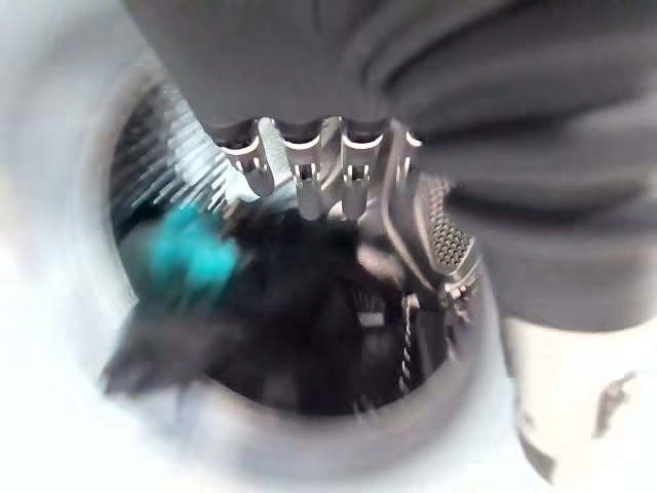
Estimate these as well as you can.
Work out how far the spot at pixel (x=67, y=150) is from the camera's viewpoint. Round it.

23 cm

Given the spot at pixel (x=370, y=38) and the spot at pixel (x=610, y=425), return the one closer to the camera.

the spot at pixel (x=370, y=38)

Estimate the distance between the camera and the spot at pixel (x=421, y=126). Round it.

7 cm

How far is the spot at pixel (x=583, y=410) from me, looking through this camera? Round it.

8 cm

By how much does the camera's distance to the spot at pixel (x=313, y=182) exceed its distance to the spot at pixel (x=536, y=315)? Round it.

8 cm

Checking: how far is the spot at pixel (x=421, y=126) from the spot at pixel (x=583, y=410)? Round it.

8 cm

